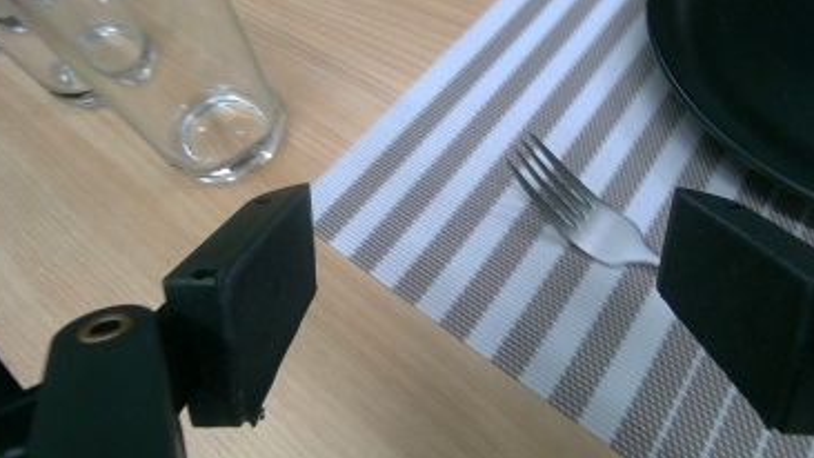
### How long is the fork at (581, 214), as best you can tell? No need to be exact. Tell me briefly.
close to 7cm

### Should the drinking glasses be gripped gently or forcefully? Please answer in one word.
Gently

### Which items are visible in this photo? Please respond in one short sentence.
A fork, a striped placemat, part of a black dish and clear glasses are visible on a wooden surface, along with black gripper fingers.

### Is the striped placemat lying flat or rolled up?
Lying flat

